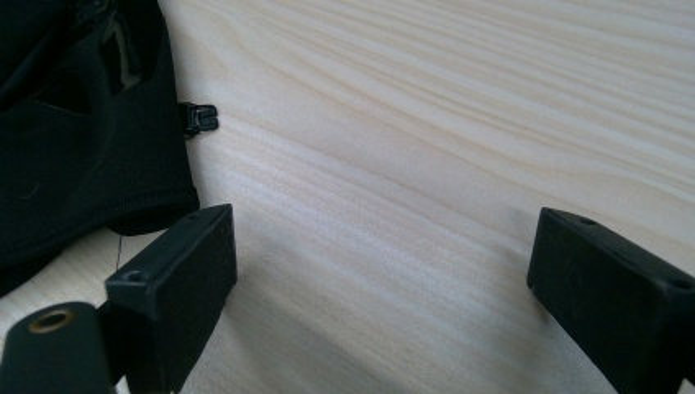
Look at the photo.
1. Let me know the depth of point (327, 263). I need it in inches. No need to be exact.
Estimated at 4 inches.
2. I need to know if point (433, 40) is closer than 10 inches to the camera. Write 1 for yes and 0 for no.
1
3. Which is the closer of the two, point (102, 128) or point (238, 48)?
Point (102, 128) is closer to the camera.
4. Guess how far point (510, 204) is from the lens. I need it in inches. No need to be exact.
It's about 4 inches away.
